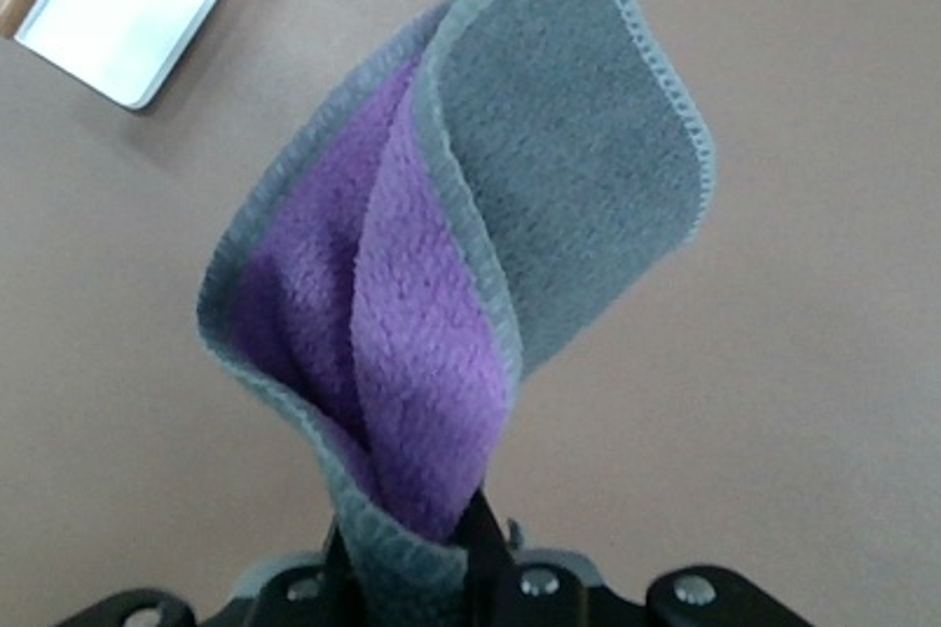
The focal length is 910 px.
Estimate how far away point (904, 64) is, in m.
0.44
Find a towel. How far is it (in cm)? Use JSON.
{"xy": [511, 162], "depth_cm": 14.9}
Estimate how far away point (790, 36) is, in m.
0.45
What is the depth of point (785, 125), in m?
0.44
